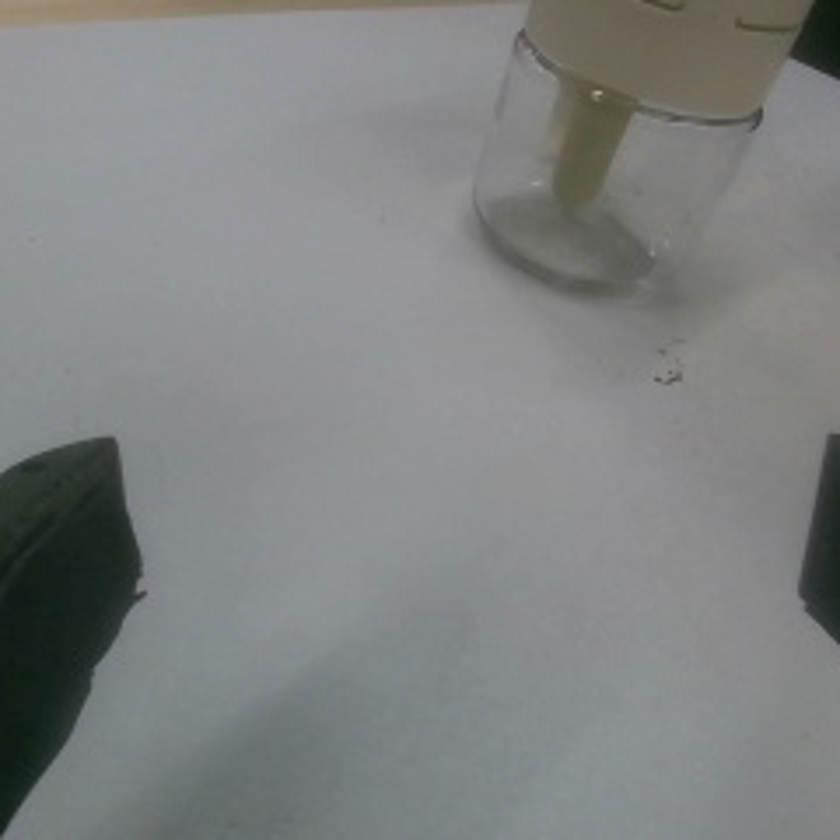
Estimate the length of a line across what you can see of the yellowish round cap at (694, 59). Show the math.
Physical size ≈ 6.8 cm
Endpoints: (547, 59), (785, 59)
Apparent size = 785 − 547 = 238 px
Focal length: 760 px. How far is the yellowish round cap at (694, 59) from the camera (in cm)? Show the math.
Depth = focal length × physical size / apparent size = 760 × 6.8 / 238 = 21.7 cm
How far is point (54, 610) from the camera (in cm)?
7.3
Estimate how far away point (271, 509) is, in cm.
17.9
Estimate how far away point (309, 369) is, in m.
0.216
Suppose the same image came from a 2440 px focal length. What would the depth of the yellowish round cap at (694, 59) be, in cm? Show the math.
Depth = focal length × physical size / apparent size = 2440 × 6.8 / 238 = 69.7 cm
